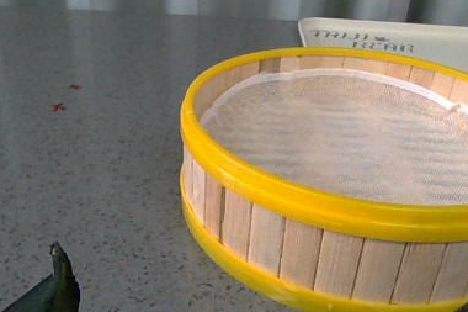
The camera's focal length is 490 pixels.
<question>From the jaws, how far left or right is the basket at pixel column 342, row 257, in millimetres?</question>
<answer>39 to the right</answer>
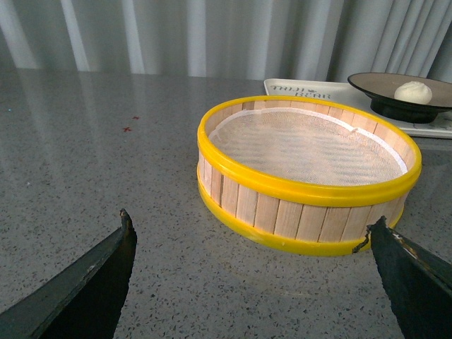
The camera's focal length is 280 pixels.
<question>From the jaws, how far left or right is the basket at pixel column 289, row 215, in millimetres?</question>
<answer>41 to the right</answer>
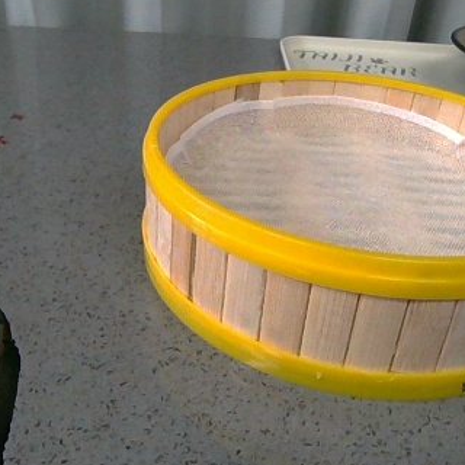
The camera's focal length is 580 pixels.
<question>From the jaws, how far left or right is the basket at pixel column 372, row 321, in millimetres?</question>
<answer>54 to the right</answer>
